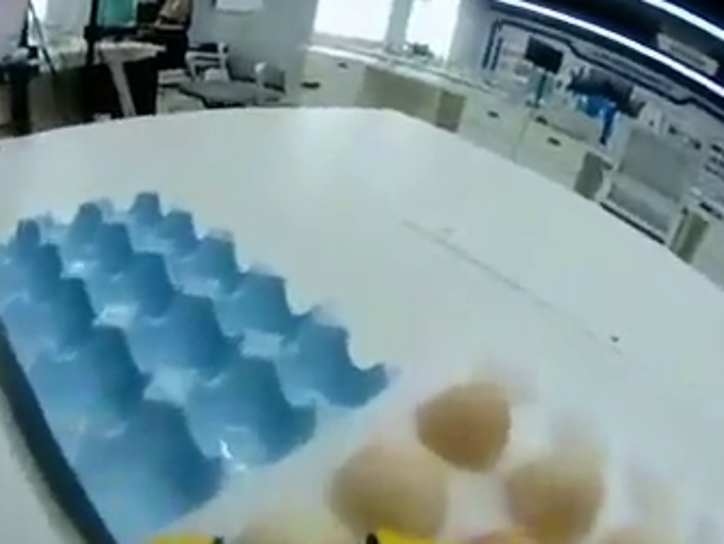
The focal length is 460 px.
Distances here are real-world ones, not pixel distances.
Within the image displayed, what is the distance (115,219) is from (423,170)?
1.694ft

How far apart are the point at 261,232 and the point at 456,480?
271 mm

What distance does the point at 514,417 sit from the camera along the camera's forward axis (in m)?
0.208

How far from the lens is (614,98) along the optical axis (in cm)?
454.6

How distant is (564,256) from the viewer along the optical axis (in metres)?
0.542

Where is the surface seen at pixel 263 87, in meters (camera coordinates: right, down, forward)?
(-0.505, -1.021, 2.311)

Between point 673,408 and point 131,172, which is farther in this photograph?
point 131,172

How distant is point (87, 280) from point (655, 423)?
15.78 inches

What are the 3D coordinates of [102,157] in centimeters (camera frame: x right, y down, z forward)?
(-29.6, -14.4, 46.0)

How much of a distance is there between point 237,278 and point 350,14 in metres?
5.903

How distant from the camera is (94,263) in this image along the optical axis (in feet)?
0.810

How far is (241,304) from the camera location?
242 millimetres

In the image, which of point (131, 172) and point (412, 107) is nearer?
point (131, 172)

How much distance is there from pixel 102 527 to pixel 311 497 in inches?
3.34

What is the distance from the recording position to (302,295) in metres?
0.309

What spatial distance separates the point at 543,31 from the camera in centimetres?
561.9

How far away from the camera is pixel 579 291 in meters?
0.461

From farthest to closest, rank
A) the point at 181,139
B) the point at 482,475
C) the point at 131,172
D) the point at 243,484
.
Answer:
1. the point at 181,139
2. the point at 131,172
3. the point at 482,475
4. the point at 243,484

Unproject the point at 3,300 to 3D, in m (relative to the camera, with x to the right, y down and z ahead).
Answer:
(-0.174, 0.009, 0.172)

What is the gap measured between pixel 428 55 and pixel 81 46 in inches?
201.95

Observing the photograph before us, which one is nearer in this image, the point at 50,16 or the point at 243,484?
the point at 243,484

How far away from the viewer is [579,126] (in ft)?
7.814

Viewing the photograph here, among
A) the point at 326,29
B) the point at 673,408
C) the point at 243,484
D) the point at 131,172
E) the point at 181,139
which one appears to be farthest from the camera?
the point at 326,29
